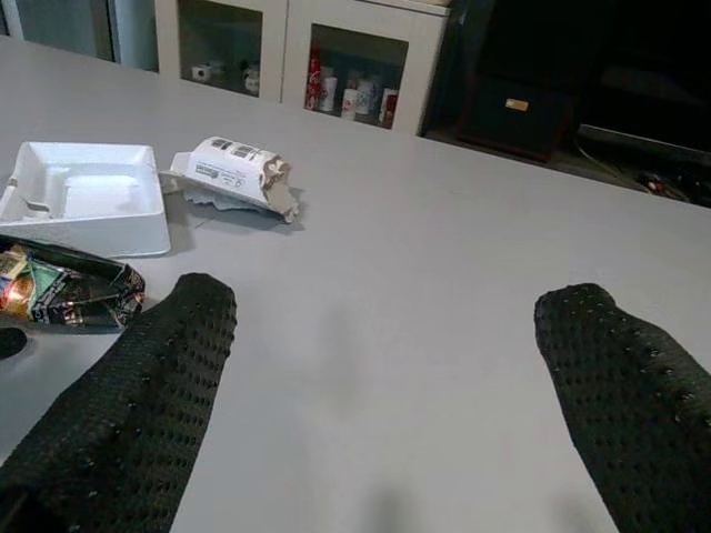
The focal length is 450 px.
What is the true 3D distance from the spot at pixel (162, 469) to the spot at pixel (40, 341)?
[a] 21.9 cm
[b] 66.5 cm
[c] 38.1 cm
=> a
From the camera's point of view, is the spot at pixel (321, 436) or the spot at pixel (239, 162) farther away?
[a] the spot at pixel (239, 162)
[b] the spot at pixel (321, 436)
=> a
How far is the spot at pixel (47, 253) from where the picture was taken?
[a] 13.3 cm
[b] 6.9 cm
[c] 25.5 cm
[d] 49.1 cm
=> c
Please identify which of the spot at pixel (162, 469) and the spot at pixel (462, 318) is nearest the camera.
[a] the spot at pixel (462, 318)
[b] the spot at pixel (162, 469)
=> b
